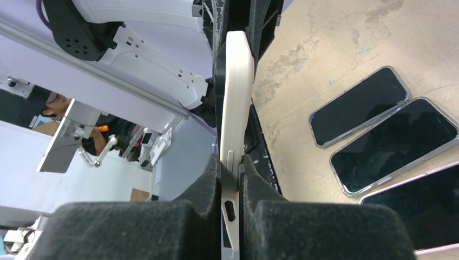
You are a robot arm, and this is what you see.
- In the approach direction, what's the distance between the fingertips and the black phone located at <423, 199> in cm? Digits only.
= 2.3
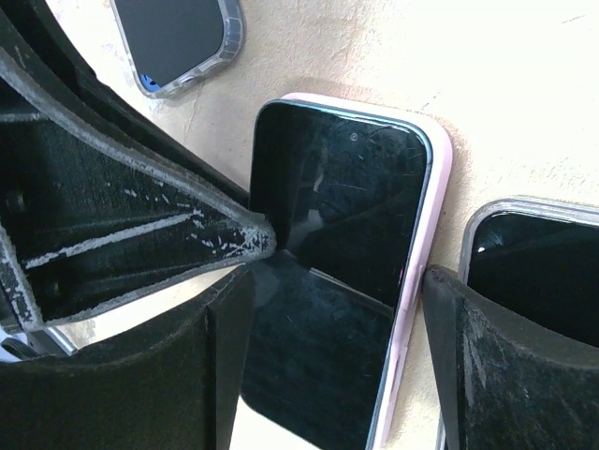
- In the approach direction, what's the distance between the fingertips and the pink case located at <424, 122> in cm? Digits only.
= 2.8
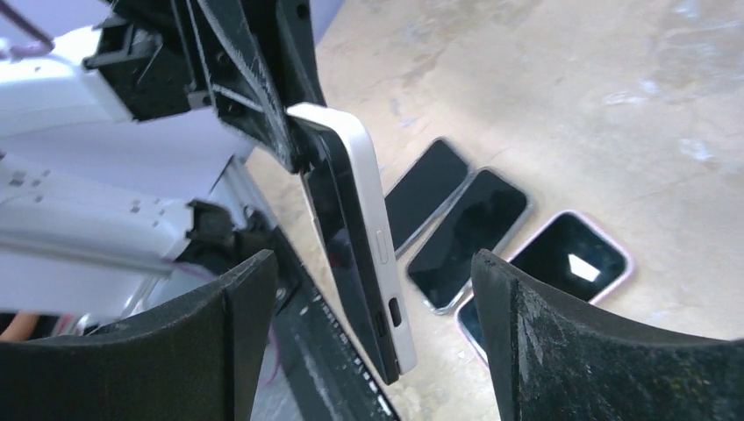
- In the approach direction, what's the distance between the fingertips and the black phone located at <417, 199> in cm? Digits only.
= 21.1
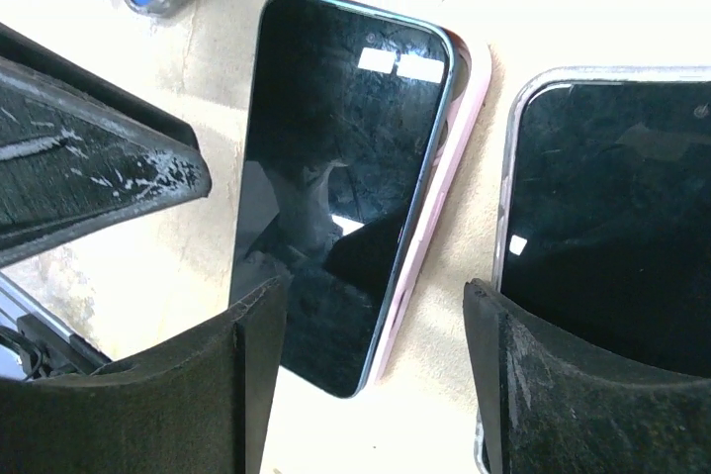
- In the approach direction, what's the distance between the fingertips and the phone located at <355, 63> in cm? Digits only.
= 4.8
